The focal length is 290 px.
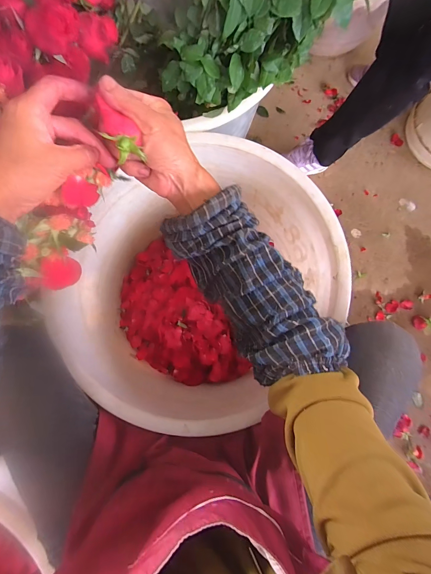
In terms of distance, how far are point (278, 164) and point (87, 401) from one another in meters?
0.545

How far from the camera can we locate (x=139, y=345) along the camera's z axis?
706mm

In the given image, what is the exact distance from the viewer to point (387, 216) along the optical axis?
957 millimetres

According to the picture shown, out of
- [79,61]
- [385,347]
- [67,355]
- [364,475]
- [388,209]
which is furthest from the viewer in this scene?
[388,209]

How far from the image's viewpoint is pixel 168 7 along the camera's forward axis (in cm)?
57.1

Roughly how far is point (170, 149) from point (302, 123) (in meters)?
0.922

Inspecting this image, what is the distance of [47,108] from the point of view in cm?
23.4

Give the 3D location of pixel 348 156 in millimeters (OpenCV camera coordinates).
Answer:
(444, -439, 948)

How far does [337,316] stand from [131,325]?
0.466 m

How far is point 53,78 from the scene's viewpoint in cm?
23.2

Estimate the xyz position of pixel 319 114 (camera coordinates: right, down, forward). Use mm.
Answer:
(364, -608, 984)

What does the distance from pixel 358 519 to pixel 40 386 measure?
1.435 feet

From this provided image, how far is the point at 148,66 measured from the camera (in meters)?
0.642

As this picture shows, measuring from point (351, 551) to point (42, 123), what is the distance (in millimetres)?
377

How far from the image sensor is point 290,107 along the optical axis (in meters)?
1.013

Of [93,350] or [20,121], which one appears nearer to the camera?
[20,121]

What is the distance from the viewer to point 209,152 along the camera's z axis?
0.586 meters

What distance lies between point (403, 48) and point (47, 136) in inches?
25.65

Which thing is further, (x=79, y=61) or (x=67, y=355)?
(x=67, y=355)

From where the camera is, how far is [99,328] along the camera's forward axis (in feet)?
2.047

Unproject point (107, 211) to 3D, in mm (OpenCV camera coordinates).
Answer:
(-240, -167, 620)

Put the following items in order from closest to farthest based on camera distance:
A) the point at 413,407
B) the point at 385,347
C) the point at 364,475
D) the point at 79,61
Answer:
1. the point at 364,475
2. the point at 79,61
3. the point at 385,347
4. the point at 413,407

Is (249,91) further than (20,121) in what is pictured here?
Yes
